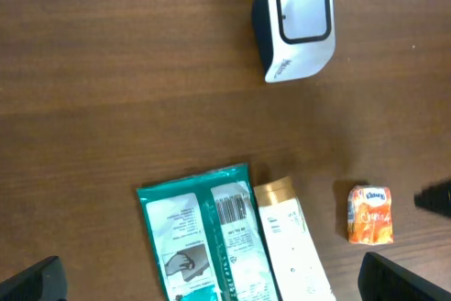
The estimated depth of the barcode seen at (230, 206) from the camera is thirty-seven centimetres.
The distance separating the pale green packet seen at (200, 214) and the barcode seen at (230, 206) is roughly four centimetres.
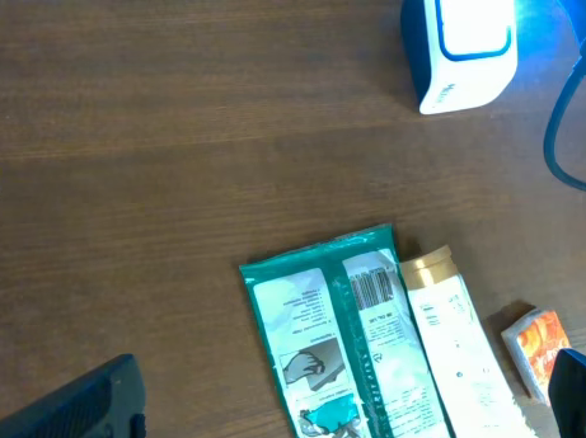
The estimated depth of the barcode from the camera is thirty-seven centimetres.
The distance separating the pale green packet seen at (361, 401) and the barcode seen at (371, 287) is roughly ten centimetres.
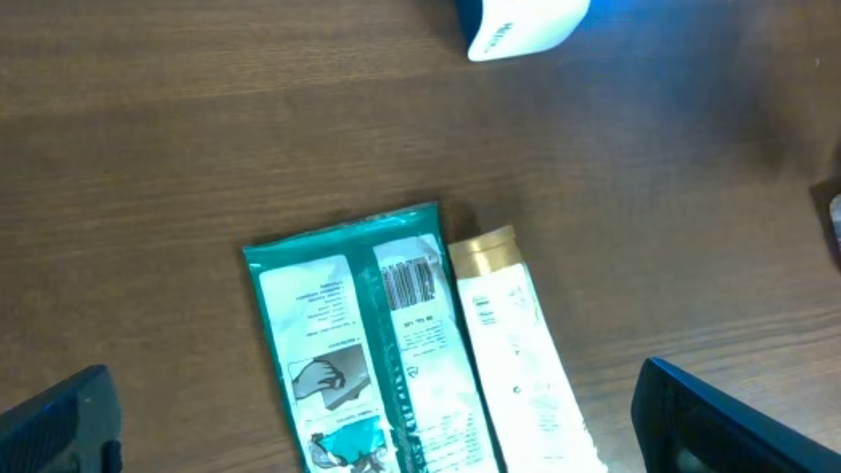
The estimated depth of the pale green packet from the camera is thirty-six centimetres.
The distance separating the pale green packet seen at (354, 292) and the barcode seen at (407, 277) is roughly four centimetres.
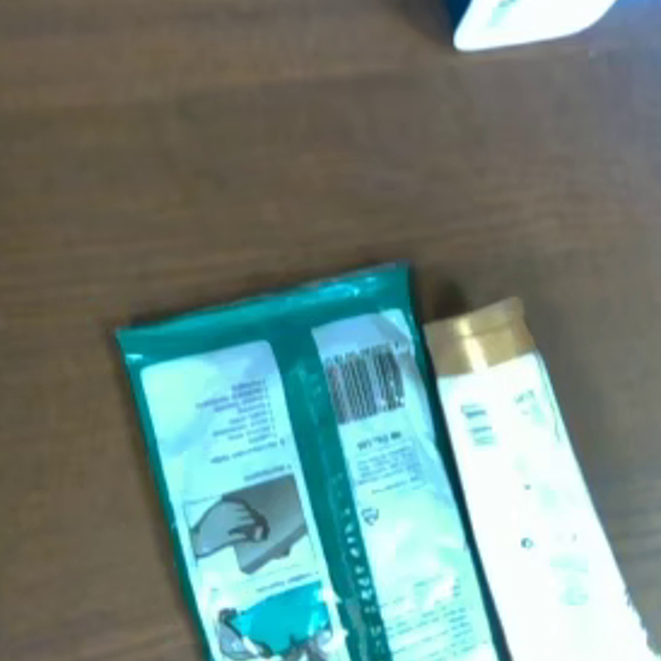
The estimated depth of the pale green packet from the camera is thirty-six centimetres.
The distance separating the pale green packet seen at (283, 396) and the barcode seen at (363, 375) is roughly four centimetres.
